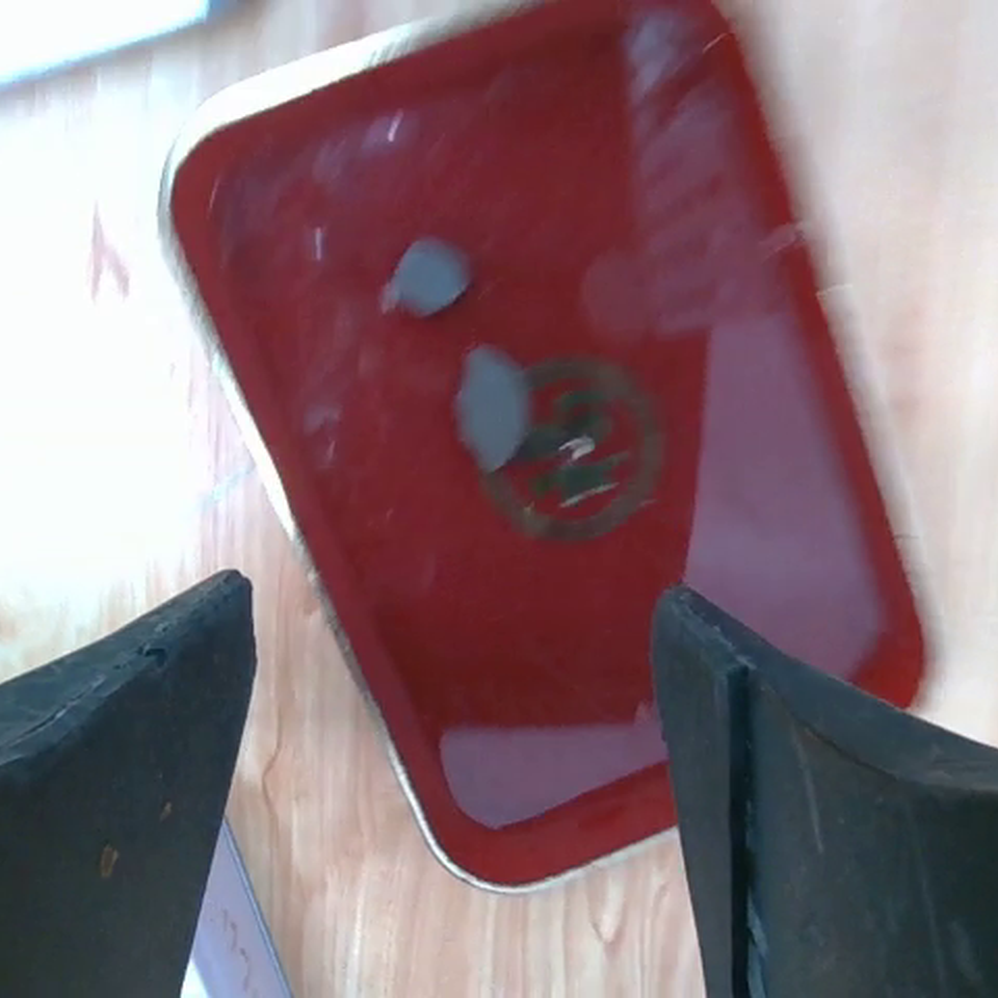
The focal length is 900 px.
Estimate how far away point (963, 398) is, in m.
0.280
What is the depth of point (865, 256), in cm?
26.9
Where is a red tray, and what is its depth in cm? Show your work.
Pixel: (547, 136)
Endpoints: (291, 522), (824, 316)
Span in the image = √((824 − 291)² + (522 − 316)²) = 571 px
Real span ≈ 17.0 cm
Distance from the camera = focal length × real span ÷ span in the image = 900 × 17.0 ÷ 571 = 26.8 cm
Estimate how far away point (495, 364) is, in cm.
26.0
